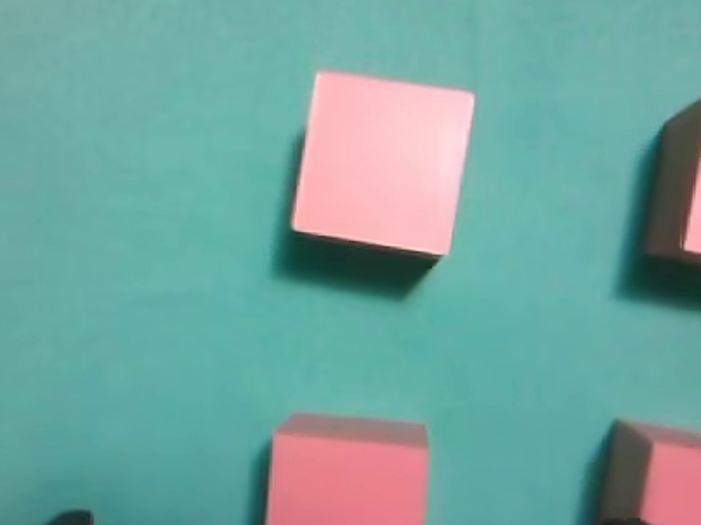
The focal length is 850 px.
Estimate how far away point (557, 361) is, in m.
0.184
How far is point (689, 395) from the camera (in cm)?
18.2
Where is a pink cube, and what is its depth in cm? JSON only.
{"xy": [351, 477], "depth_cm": 15.9}
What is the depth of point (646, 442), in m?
0.162
